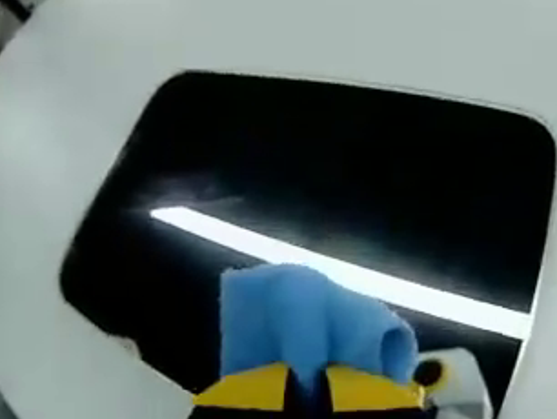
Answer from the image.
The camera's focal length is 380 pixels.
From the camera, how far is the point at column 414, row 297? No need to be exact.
It's 128 mm away.
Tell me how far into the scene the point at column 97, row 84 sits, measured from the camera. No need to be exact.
285 mm from the camera.
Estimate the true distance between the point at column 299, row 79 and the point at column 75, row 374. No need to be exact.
My estimate is 200 mm.
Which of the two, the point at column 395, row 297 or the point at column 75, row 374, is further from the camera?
The point at column 75, row 374 is farther.
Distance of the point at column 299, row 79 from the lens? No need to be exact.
It's about 193 mm away.
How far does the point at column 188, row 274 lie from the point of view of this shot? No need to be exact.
That's 168 mm.
